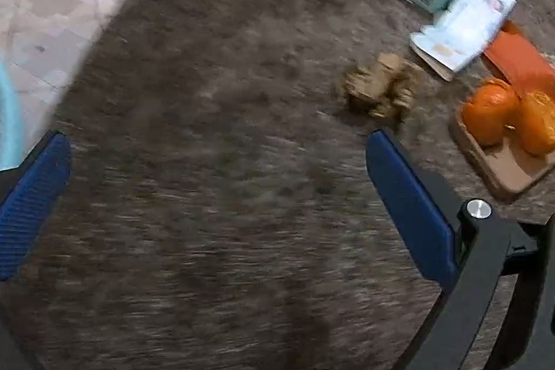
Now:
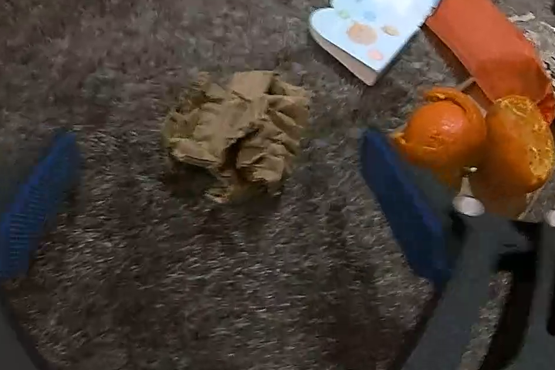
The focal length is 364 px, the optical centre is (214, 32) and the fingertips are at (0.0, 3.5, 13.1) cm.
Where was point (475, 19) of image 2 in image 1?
[516, 51]
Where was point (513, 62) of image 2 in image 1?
[539, 77]
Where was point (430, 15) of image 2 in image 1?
[486, 47]
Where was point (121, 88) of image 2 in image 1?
[303, 62]
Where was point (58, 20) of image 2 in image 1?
[245, 16]
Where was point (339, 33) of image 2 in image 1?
[429, 48]
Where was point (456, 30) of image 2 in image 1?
[503, 56]
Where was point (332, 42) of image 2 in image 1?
[425, 51]
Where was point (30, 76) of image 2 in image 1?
[234, 47]
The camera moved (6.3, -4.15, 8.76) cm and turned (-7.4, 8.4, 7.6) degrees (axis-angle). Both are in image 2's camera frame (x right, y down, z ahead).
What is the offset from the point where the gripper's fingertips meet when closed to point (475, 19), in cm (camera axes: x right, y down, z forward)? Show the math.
Same point in image 1: (516, 51)
Lens distortion: too large to triangulate
Depth ≈ 18.1 cm
Right of the camera ≈ 16.0 cm
Down from the camera ≈ -0.8 cm
Offset = (right, down, depth) − fingertips = (16.0, -0.8, 18.1) − (0.0, 3.5, 13.1) = (16.0, -4.3, 5.0) cm
Between the fingers? no
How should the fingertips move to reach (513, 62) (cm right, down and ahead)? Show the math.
Same point in image 1: (539, 77)
Lens distortion: too large to triangulate
Depth ≈ 14.9 cm
Right of the camera ≈ 16.4 cm
Down from the camera ≈ 1.6 cm
Offset = (right, down, depth) − fingertips = (16.4, 1.6, 14.9) − (0.0, 3.5, 13.1) = (16.4, -1.9, 1.8) cm
Between the fingers? no
